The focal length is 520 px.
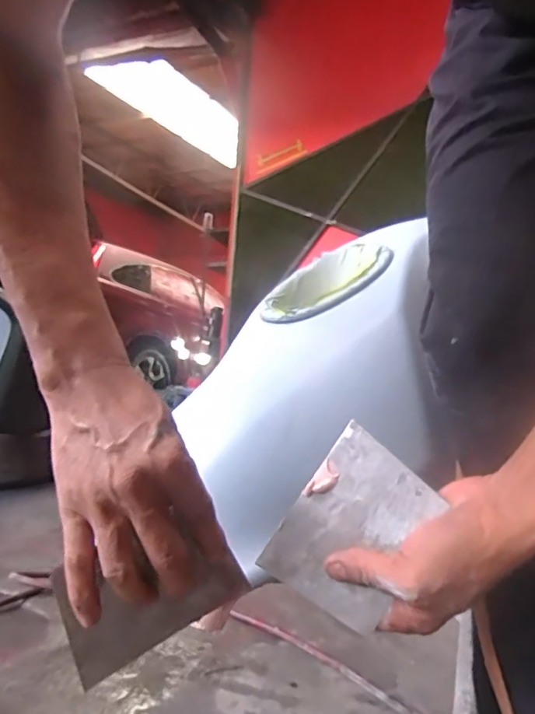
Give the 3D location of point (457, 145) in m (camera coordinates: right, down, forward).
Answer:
(0.145, -0.161, 0.397)

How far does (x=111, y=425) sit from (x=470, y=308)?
0.25 metres

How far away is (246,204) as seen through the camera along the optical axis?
9.412 feet

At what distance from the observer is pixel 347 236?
8.746 ft

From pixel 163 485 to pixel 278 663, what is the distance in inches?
26.48

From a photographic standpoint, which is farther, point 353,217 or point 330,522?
point 353,217

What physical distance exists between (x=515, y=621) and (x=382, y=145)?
2590 millimetres

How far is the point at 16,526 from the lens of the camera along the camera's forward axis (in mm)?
1379

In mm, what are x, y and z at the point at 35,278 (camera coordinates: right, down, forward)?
(-147, -49, 328)

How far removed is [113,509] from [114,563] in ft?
0.10

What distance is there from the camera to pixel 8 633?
2.812 feet

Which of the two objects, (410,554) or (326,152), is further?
(326,152)

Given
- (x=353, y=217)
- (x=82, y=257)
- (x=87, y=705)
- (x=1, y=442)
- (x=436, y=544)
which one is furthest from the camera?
(x=353, y=217)

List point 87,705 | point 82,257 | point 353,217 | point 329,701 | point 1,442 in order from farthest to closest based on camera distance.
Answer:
1. point 353,217
2. point 1,442
3. point 329,701
4. point 87,705
5. point 82,257

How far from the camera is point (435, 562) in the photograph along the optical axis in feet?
0.98

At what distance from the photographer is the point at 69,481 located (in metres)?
0.32

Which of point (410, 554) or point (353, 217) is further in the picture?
point (353, 217)

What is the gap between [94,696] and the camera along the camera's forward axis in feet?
2.30

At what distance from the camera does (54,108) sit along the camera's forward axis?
0.35 m

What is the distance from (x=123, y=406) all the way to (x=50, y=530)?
1225mm

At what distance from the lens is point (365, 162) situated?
2.62 meters

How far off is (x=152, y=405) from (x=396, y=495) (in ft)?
0.58

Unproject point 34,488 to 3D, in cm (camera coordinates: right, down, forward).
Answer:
(-75.6, 42.8, 168.8)
